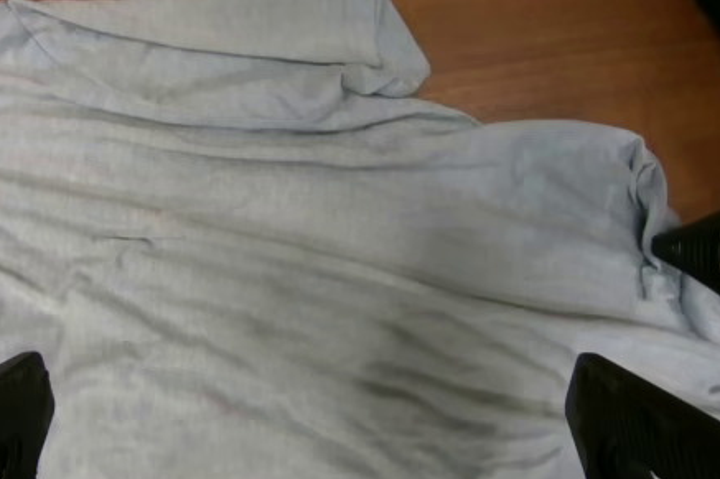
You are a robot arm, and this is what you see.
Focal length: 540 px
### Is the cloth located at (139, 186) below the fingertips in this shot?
no

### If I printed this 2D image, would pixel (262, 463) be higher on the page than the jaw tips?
no

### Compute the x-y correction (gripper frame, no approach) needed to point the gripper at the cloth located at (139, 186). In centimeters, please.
left by 9.9 and down by 5.9

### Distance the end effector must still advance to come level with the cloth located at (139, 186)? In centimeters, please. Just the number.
20.2

